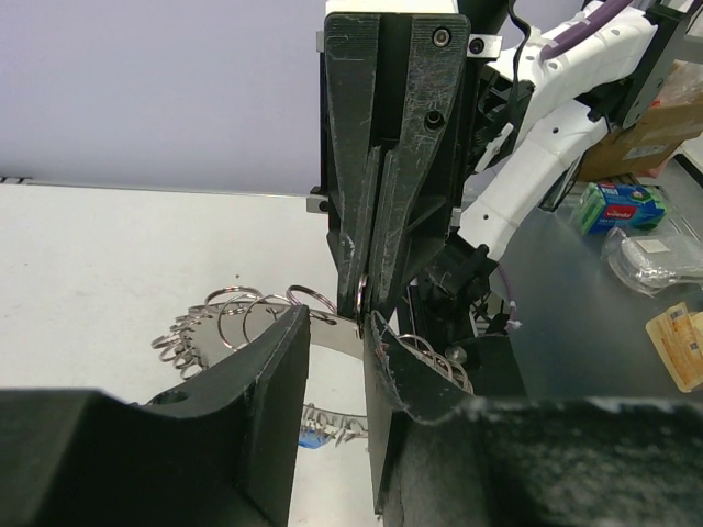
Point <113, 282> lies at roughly 62.6 centimetres from the camera.
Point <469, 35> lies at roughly 17.9 centimetres from the camera.
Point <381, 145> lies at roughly 17.9 centimetres from the camera.
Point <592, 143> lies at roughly 47.3 centimetres from the camera.
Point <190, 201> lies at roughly 75.8 centimetres from the camera.
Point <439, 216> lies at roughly 19.7 centimetres from the camera.
